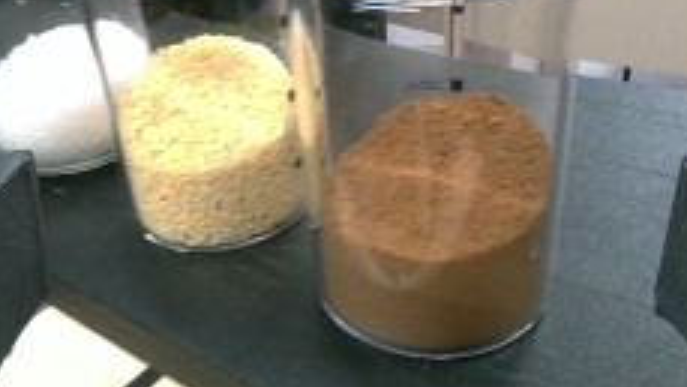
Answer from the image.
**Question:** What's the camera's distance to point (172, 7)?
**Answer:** Its depth is about 15.2 centimetres.

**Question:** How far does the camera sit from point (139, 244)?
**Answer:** Point (139, 244) sits about 19.4 centimetres away.

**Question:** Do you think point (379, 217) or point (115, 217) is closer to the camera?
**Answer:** Should be point (379, 217).

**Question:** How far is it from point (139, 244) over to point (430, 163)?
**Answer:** I'd say 10.5 centimetres.

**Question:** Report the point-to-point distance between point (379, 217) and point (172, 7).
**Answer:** Best guess: 7.1 centimetres.

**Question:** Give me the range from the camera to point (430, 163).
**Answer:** The depth is 12.7 centimetres.

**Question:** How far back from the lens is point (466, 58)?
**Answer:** Depth: 11.6 centimetres.

